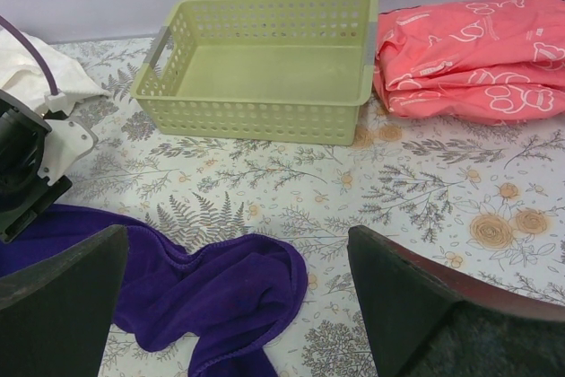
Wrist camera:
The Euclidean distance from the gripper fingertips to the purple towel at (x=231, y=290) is 23 cm.
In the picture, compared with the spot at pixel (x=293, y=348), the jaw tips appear higher.
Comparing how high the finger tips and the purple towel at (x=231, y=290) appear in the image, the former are higher.
